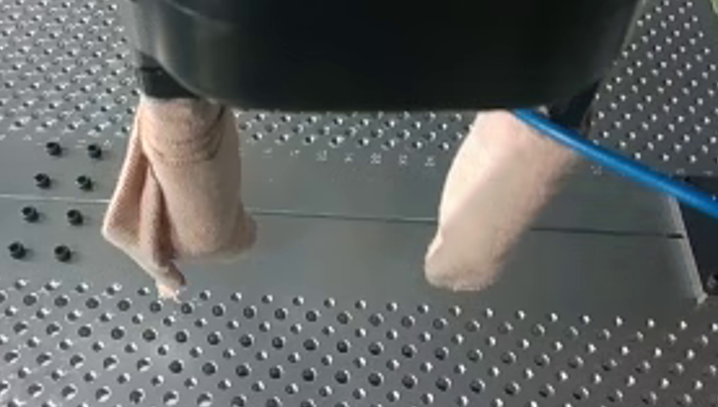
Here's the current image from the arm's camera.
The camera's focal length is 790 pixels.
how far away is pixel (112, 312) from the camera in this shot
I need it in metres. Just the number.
0.489
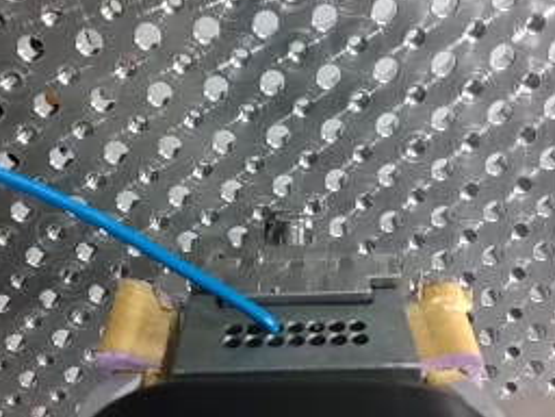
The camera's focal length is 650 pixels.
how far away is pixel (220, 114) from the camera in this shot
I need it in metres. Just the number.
0.233
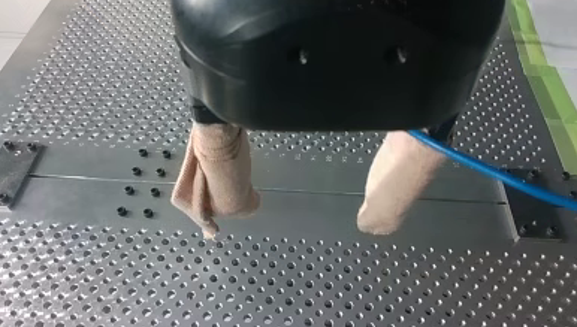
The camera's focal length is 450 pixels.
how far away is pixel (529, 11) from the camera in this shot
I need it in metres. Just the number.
0.800
